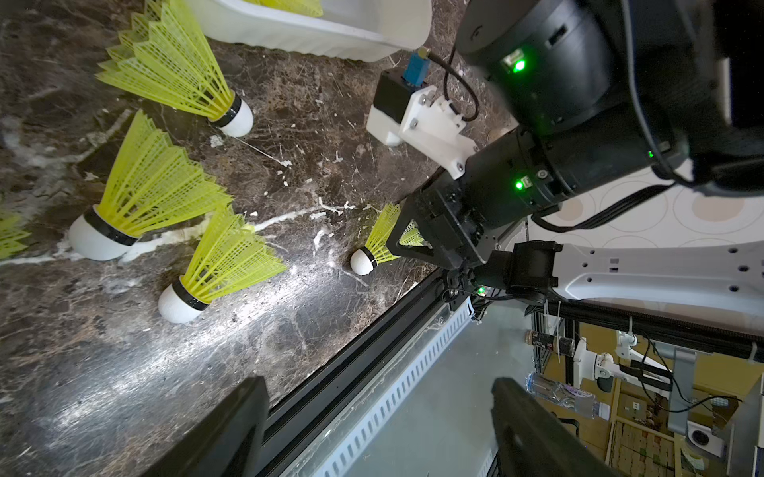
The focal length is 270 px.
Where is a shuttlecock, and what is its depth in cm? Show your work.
Pixel: (160, 191)
Opposite edges: (92, 259), (186, 154)
Apparent size = sqrt((186 - 92)^2 + (259 - 154)^2) = 141 px
Actual size: about 7.8 cm
Depth = focal length * actual size / apparent size = 270 * 7.8 / 141 = 14.9 cm
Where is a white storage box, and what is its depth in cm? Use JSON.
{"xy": [367, 40], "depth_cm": 22.2}
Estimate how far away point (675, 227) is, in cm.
53.0
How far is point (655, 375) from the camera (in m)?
0.634
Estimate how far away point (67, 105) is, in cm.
15.1
